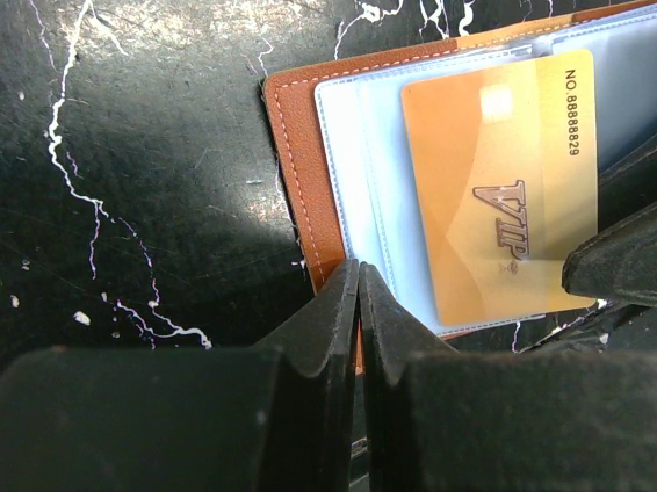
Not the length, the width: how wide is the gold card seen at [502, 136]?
54 millimetres
